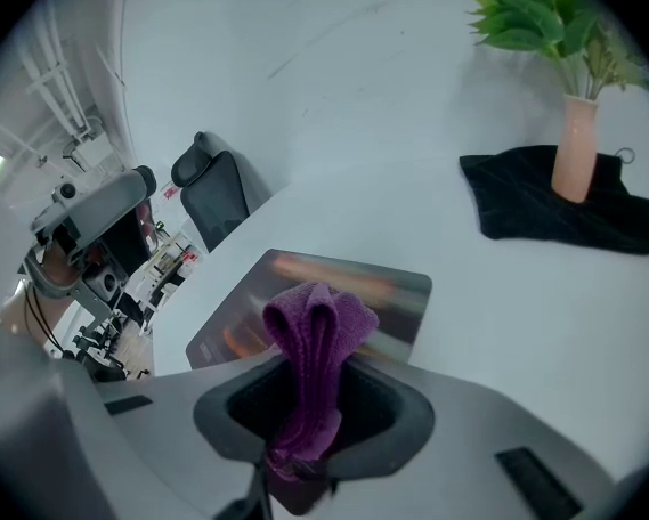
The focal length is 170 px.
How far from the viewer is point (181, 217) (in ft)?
3.963

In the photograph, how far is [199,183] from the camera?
711 mm

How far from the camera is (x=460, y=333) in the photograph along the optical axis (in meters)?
0.097

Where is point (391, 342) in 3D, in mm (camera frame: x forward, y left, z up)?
(112, -48, -59)

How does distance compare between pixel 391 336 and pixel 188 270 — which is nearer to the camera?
pixel 391 336

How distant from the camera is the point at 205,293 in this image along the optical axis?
283 millimetres

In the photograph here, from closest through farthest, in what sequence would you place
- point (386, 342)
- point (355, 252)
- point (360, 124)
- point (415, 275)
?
point (386, 342), point (415, 275), point (355, 252), point (360, 124)

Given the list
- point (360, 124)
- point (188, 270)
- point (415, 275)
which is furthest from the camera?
point (188, 270)

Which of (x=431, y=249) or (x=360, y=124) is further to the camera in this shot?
(x=360, y=124)

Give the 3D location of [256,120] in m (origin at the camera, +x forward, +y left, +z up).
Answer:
(0.438, 0.213, 0.444)

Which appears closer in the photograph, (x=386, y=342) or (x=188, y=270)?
(x=386, y=342)

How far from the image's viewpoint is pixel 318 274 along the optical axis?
0.633ft

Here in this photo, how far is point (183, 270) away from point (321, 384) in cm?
208.1

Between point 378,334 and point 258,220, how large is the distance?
42.4cm

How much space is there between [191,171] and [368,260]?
98.7cm

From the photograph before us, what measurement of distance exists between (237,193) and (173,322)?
578 millimetres

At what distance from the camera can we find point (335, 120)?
342mm

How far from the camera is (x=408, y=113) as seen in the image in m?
0.256

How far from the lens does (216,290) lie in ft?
0.898

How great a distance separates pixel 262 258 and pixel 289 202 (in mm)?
223

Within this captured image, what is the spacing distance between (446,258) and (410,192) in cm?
14.8

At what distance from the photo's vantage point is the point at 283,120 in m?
0.402

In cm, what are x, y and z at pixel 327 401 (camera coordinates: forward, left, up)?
(7.9, -0.2, -7.9)
